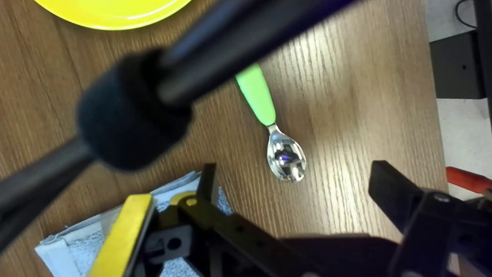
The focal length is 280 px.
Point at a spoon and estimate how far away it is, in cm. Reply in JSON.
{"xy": [286, 158], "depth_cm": 22.7}
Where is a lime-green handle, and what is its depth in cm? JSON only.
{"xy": [251, 82], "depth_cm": 23.2}
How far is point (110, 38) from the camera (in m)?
0.23
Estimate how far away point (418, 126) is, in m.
0.25
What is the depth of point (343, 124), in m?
0.24
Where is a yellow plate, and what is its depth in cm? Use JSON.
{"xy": [103, 14], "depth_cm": 22.4}
